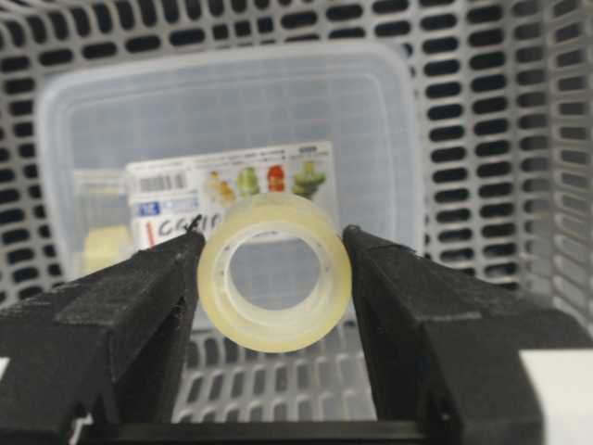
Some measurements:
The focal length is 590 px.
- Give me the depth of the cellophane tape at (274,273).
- 34.3cm
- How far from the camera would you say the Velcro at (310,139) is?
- can't see any Velcro
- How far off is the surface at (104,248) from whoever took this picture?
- 30.6cm
